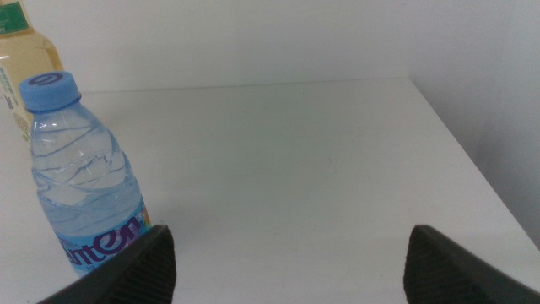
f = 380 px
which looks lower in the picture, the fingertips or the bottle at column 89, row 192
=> the fingertips
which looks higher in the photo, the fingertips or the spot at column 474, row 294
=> the fingertips
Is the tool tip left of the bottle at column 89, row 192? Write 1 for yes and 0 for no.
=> 0
